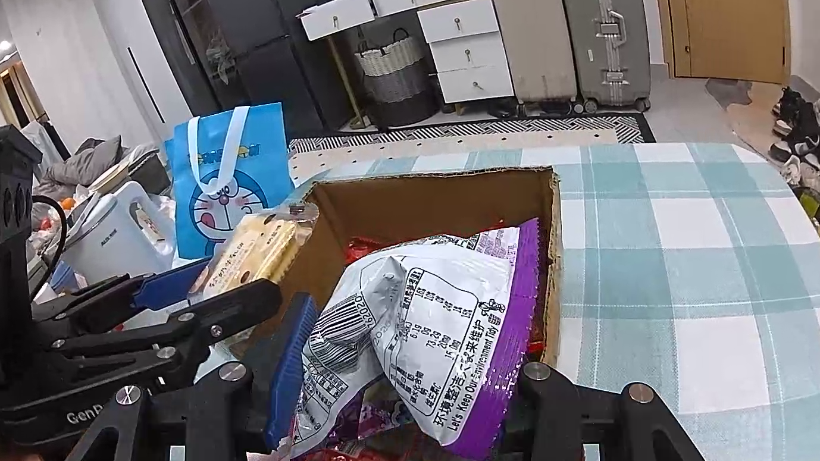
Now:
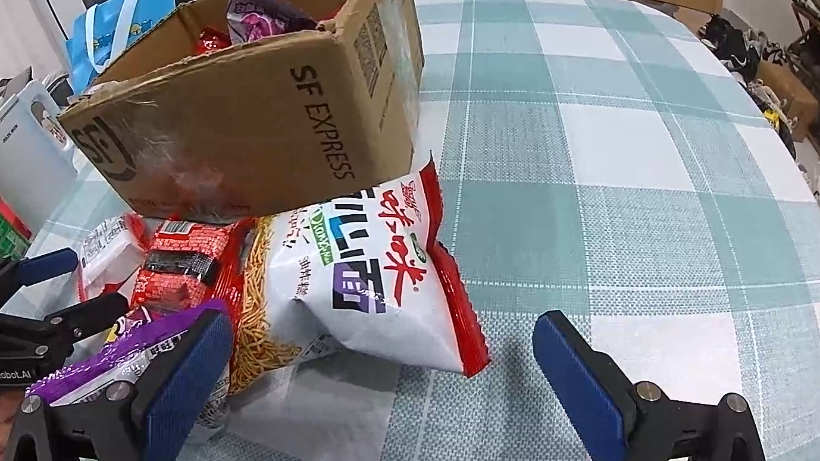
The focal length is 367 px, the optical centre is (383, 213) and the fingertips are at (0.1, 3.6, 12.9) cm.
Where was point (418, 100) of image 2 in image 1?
[558, 322]
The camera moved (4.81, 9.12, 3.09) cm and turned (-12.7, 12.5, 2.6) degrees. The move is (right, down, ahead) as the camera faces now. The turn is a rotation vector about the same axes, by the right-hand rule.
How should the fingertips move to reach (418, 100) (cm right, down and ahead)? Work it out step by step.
Match in image 1: (558, 322)
Lens distortion: too large to triangulate
Depth ~ 23.0 cm
Right of the camera ~ 2.3 cm
Down from the camera ~ -7.3 cm
From the fingertips = (right, down, depth) - fingertips = (2.3, -7.3, 23.0) - (0.1, 3.6, 12.9) = (2.2, -10.9, 10.1) cm
Would the fingertips close on that exact spot? no
